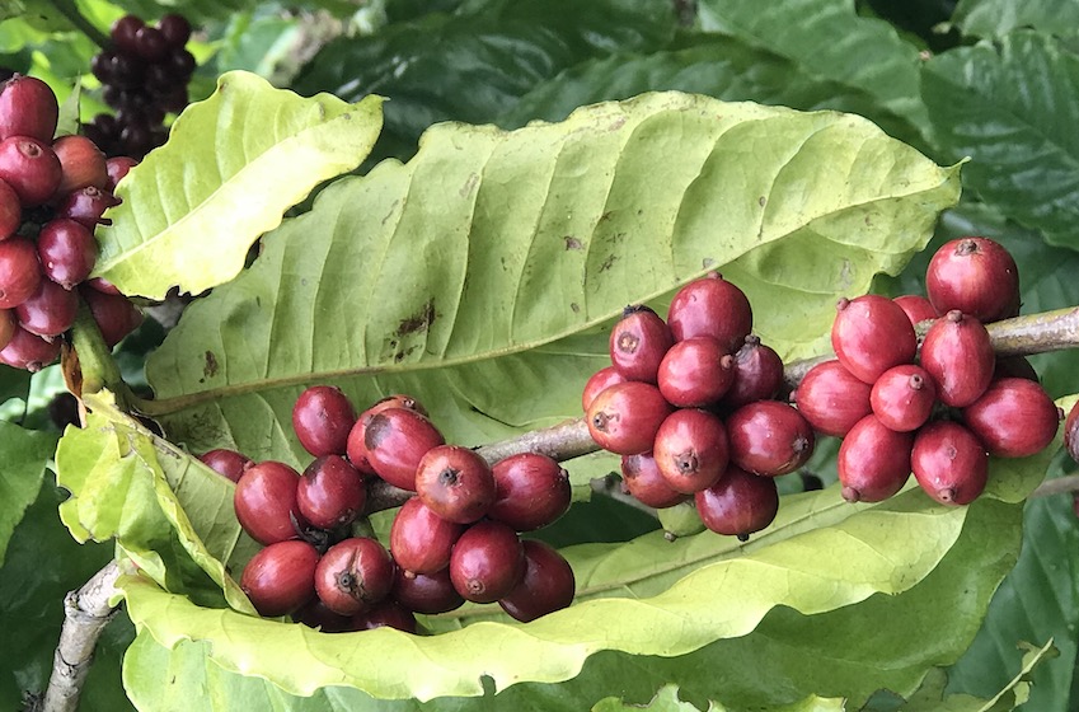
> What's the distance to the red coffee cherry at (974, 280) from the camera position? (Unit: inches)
Approximately 9.2 in.
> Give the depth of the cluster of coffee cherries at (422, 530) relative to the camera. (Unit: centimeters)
Approximately 23.6 cm.
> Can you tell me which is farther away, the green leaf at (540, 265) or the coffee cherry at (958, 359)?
The green leaf.
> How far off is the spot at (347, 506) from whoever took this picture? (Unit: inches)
Approximately 9.6 in.
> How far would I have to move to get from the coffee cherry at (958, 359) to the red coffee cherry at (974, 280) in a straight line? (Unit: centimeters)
Approximately 1.6 cm.
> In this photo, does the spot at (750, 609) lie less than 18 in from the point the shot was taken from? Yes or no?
Yes.
